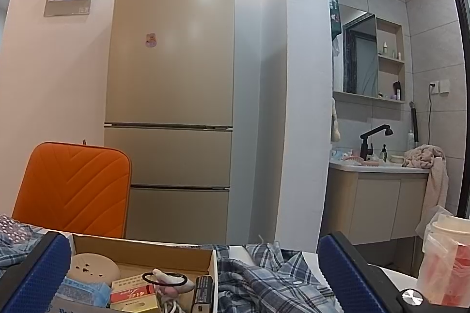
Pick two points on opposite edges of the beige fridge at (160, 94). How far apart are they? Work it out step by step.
True size: about 50.8 cm
Edge pixels: (107, 92), (232, 97)
Size in the image = sqrt((232 - 107)^2 + (97 - 92)^2) = 125 px
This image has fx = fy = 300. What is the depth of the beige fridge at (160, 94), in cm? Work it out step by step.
Depth = focal length * true size / size in the image = 300 * 50.8 / 125 = 121.9 cm
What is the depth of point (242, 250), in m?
0.559
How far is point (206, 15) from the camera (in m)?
1.165
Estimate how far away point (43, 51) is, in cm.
161.6
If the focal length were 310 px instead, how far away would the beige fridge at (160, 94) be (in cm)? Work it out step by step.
Depth = focal length * true size / size in the image = 310 * 50.8 / 125 = 126.0 cm
